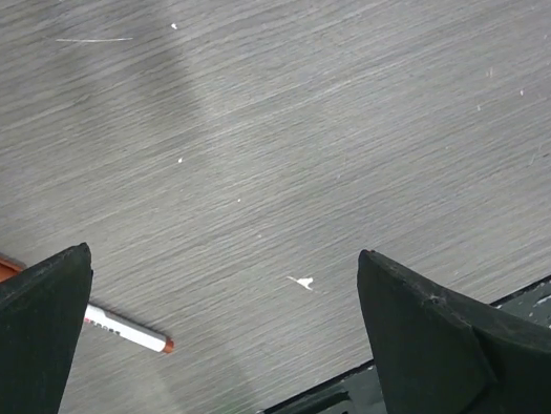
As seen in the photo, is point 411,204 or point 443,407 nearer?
point 443,407

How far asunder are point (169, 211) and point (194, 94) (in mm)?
71

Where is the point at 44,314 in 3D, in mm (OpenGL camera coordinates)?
(-59, -27, -110)

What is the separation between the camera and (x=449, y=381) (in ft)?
0.283

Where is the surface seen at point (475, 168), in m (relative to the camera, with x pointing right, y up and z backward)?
(0.142, 0.027, -0.338)

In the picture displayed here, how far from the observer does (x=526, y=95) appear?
32.8cm

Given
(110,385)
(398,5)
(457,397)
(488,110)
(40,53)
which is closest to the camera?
(457,397)

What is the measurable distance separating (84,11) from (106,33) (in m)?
0.014

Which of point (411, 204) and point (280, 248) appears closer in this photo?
point (280, 248)

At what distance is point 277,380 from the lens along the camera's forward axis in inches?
13.87

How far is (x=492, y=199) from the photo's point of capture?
355 millimetres

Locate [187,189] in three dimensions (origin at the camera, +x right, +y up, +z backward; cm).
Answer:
(-5.3, 1.0, -26.8)

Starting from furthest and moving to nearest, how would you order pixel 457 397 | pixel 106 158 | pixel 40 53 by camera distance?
pixel 106 158, pixel 40 53, pixel 457 397

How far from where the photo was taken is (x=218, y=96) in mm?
254

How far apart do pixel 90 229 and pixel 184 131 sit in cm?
7.9

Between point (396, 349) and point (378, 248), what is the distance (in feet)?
0.740

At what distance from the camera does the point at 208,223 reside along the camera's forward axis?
0.922 ft

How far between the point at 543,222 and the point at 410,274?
321 millimetres

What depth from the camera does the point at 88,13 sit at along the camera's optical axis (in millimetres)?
215

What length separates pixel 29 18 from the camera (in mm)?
207

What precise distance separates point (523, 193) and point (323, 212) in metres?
0.166

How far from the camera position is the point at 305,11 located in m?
0.253

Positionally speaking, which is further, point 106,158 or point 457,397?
point 106,158
